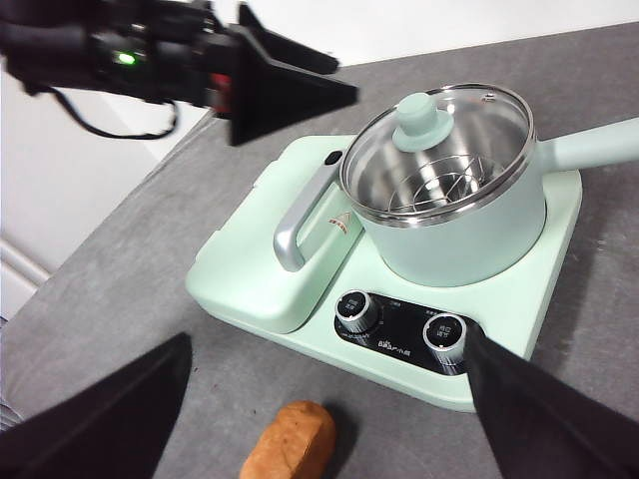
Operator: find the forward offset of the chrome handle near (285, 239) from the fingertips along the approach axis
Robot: 11.0 inches
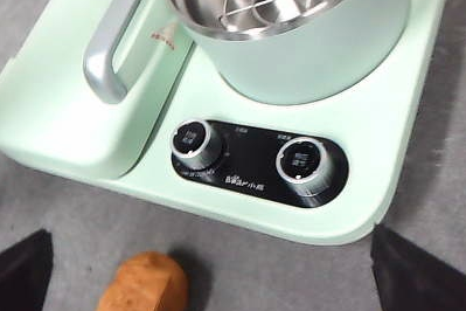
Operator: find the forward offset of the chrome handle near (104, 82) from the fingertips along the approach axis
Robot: 10.6 inches
